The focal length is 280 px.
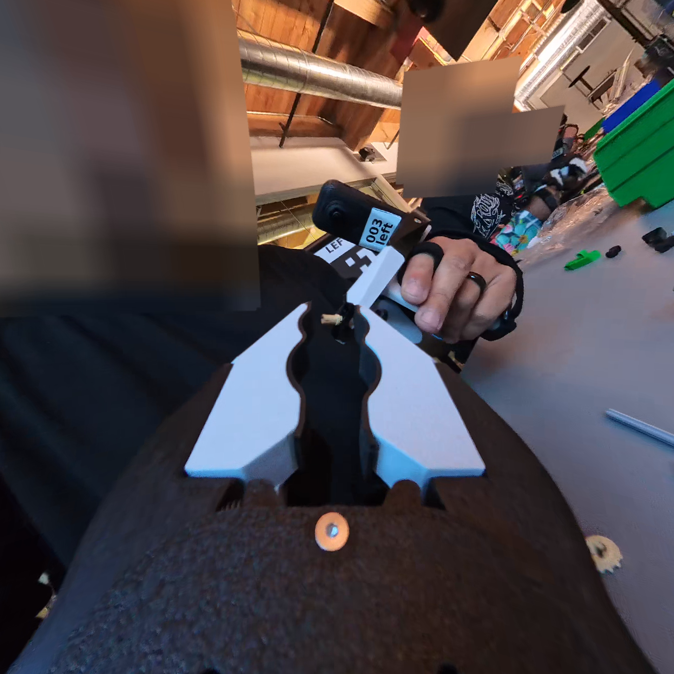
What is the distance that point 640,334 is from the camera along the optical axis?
0.614ft

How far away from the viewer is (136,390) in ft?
0.820

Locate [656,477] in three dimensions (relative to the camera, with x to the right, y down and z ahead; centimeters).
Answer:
(12.9, 5.7, 11.4)

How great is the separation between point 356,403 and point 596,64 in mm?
6910

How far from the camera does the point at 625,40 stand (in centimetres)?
393.8

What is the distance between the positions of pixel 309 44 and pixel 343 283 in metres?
3.819

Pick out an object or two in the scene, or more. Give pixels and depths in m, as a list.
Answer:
- grey axle (640,427): 0.131 m
- tan gear (603,558): 0.103 m
- green bin (642,160): 0.324 m
- short tan pin (330,320): 0.145 m

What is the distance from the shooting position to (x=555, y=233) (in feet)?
1.664

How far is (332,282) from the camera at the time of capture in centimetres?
44.1

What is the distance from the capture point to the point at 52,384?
244 millimetres

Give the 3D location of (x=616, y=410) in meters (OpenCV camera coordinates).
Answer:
(0.151, 0.040, 0.153)

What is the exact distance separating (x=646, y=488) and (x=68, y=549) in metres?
0.341

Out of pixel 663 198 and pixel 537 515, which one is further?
pixel 663 198

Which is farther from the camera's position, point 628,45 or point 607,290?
point 628,45

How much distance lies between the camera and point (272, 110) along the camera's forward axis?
3.237 meters

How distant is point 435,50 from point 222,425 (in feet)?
15.340

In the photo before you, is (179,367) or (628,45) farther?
(628,45)

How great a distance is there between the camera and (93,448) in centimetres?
22.5
